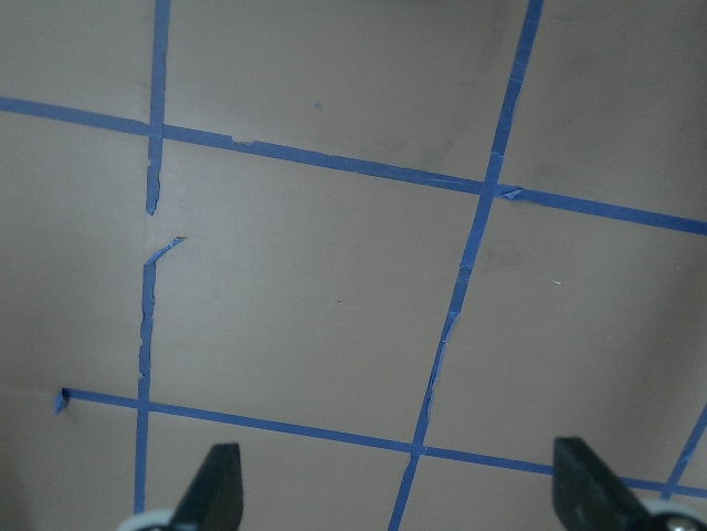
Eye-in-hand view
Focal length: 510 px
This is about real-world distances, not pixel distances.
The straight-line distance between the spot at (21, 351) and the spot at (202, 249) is 187mm.
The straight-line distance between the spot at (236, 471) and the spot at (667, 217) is 370mm.
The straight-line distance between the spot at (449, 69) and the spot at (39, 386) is 424mm.
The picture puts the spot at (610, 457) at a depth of 457mm.
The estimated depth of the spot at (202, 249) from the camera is 397mm.
